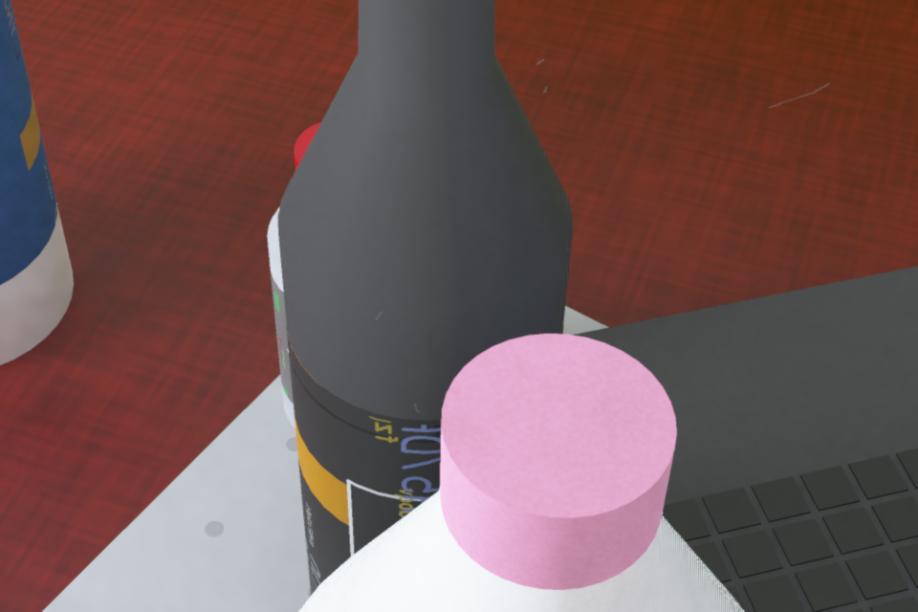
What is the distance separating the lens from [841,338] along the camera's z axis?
61.5 centimetres

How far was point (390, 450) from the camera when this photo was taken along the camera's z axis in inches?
16.46

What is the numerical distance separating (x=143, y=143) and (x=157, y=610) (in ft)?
0.798

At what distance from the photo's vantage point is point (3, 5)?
53.4cm

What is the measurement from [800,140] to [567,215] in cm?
34.0

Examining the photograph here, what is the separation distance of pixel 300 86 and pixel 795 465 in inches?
11.76

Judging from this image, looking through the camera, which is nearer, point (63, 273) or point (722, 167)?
point (63, 273)

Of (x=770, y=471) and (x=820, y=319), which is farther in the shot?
(x=820, y=319)

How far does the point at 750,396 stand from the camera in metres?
0.595

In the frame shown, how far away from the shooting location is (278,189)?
2.247ft

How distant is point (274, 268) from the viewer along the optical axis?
0.537 m

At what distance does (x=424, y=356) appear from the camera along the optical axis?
389mm

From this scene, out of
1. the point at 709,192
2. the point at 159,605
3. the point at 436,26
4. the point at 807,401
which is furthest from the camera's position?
the point at 709,192

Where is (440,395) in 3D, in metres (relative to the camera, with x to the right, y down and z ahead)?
(-0.005, 0.023, 0.400)

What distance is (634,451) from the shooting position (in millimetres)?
198

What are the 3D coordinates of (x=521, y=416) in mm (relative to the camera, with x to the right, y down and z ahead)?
(8, 14, 202)

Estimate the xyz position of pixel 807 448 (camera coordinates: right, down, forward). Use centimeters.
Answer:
(12.7, 5.2, 57.8)

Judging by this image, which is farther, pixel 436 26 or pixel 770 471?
pixel 770 471

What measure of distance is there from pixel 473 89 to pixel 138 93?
39.9cm

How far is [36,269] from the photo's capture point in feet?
1.973

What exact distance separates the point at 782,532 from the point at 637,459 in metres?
0.370

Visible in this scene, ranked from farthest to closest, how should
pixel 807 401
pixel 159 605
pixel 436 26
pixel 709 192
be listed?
pixel 709 192 → pixel 807 401 → pixel 159 605 → pixel 436 26

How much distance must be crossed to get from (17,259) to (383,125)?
270 millimetres
